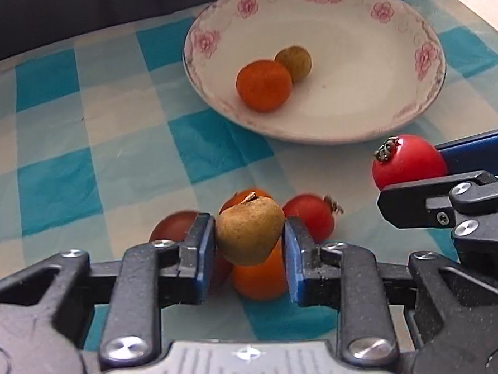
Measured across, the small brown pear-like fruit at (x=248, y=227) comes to 22 mm.
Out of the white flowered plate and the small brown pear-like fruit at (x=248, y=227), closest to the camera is the small brown pear-like fruit.
